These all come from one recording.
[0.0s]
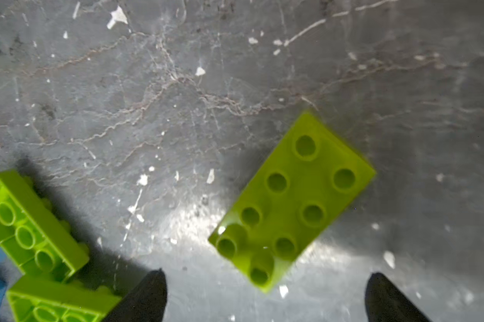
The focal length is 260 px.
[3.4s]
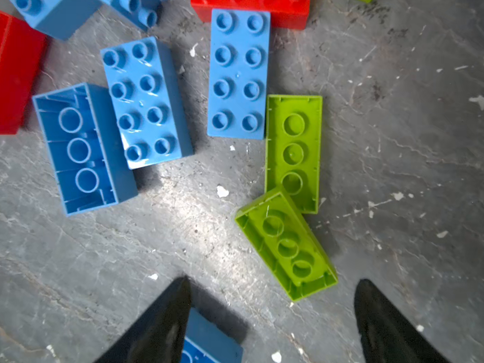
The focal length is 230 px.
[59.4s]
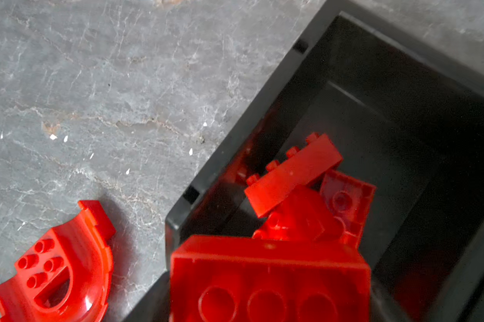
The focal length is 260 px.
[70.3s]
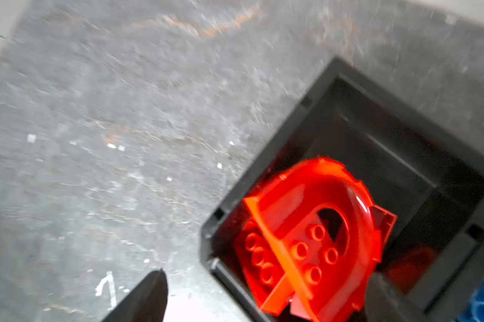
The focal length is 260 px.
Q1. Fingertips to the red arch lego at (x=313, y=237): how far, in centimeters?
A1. 7.5

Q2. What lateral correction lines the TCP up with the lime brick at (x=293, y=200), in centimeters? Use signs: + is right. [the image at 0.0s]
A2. 1.0

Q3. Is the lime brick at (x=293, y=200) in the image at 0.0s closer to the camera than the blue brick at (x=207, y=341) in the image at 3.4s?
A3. Yep.

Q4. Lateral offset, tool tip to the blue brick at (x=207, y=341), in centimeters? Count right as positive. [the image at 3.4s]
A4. -3.9

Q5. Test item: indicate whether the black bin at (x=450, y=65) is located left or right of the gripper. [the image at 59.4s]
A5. right

